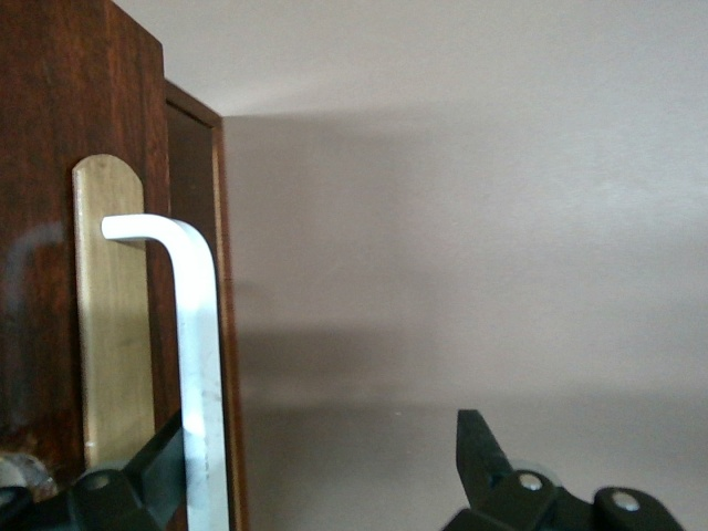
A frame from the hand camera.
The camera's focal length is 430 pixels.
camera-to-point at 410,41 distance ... 10.4 in.
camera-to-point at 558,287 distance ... 9.7 in.
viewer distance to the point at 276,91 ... 11.2 in.
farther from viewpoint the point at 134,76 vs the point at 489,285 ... The point at 489,285.
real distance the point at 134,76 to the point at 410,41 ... 6.7 in.
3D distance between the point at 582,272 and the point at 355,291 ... 5.3 in.
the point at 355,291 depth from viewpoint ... 10.7 in.
